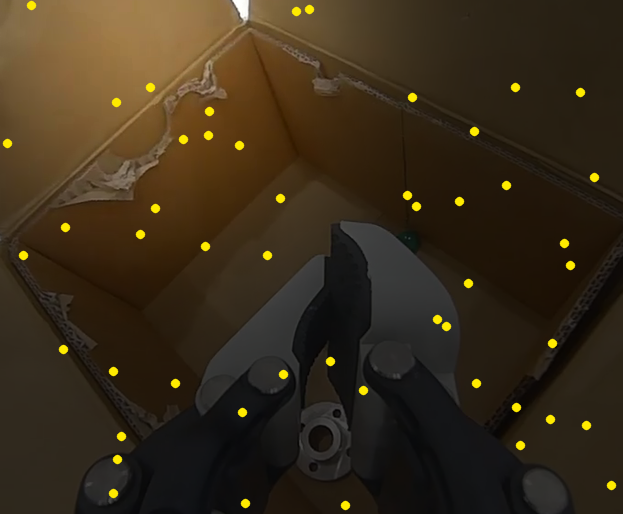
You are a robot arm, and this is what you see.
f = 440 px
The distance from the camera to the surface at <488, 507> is 6.2 centimeters.
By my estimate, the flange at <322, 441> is 32.6 centimeters from the camera.
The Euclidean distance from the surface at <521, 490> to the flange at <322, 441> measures 28.0 centimeters.
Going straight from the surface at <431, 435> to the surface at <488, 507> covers 1.4 centimeters.
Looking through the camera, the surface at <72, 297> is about 27.6 centimeters away.
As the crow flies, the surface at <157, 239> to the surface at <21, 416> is 18.7 centimeters.
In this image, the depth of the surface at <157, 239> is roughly 38.1 centimeters.
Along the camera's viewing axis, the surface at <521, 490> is 6.6 centimeters out.
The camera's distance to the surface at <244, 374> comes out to 8.8 centimeters.
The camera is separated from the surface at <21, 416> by 21.9 centimeters.
